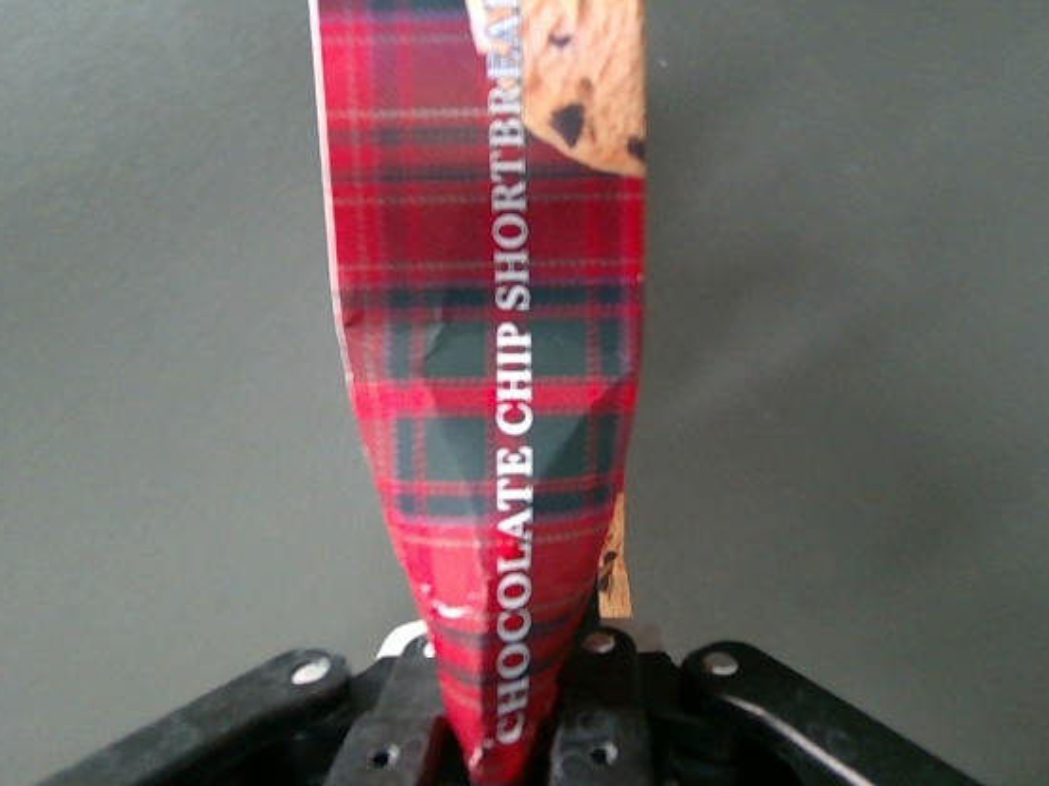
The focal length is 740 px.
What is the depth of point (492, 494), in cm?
8.2
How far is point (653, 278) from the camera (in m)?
0.201
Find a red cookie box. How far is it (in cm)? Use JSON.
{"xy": [494, 314], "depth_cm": 8.0}
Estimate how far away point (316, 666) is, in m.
0.110
